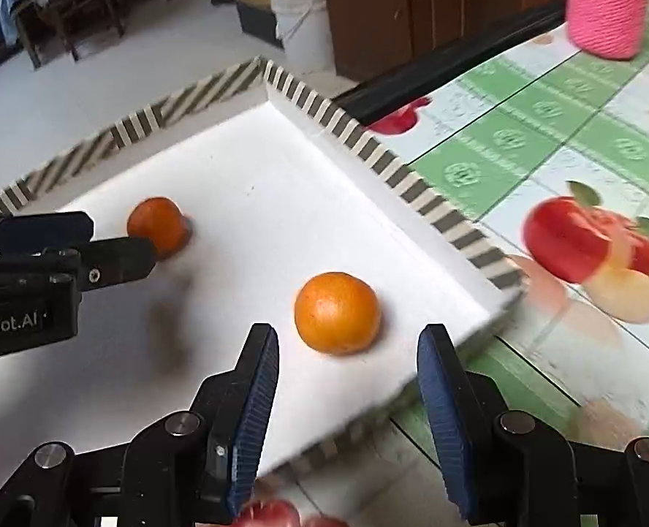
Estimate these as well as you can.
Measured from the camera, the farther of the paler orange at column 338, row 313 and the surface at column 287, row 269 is the surface at column 287, row 269.
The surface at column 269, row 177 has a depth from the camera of 257 mm.
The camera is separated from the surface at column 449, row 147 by 272 mm.
